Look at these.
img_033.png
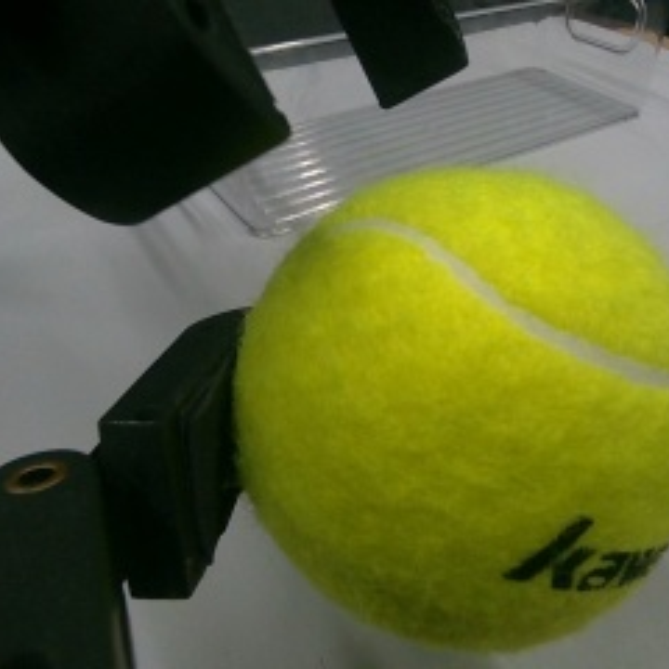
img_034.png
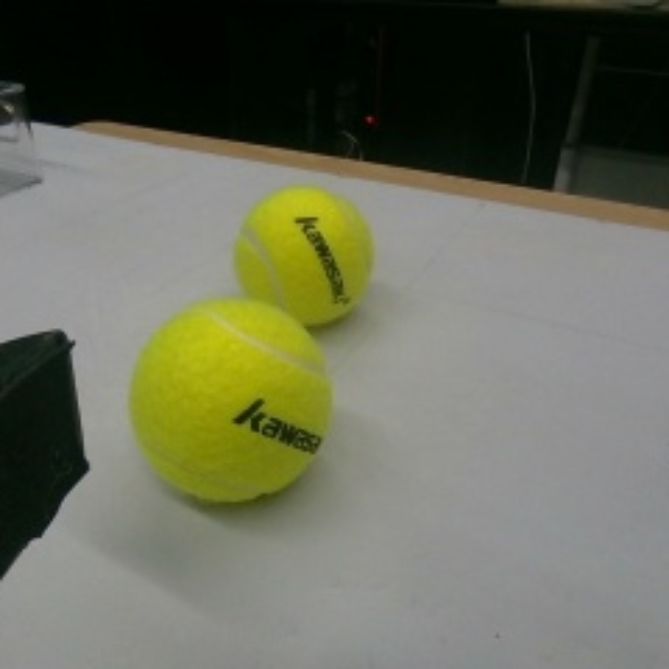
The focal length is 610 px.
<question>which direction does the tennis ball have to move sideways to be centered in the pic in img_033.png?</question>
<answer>Left.</answer>
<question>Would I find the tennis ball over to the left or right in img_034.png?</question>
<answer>Left.</answer>
